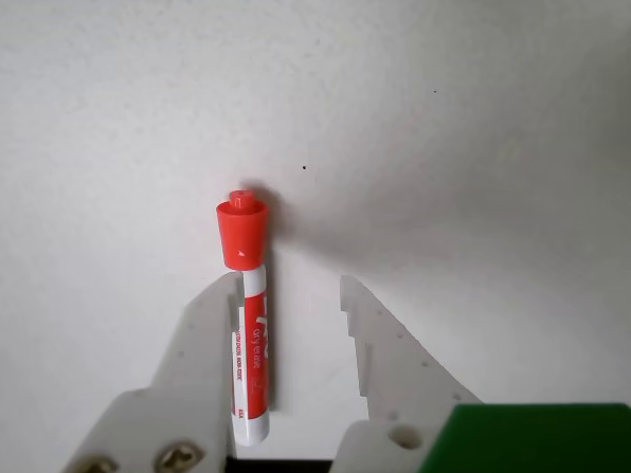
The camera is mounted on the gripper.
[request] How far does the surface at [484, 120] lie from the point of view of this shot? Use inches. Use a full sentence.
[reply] The camera depth at the surface at [484, 120] is 5.7 inches.
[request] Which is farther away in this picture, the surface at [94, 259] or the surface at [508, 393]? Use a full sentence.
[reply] Of the surface at [94, 259] and the surface at [508, 393], the one with the larger depth is the surface at [508, 393].
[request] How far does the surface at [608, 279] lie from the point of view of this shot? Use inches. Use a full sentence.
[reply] Seen from the camera, the surface at [608, 279] lies at a depth of 7.1 inches.
